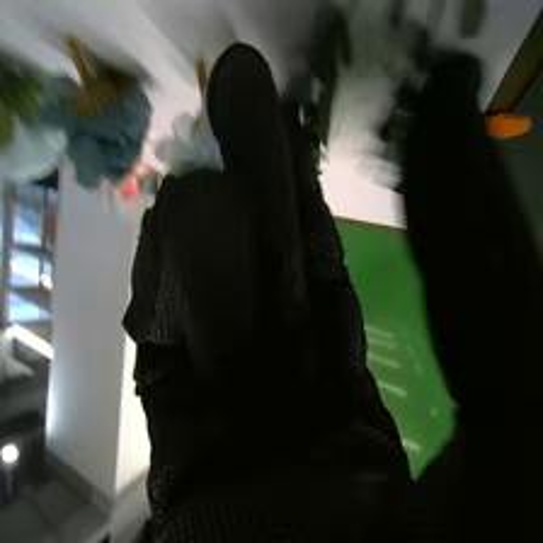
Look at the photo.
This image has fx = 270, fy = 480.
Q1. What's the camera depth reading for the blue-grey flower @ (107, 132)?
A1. The depth is 0.12 m.

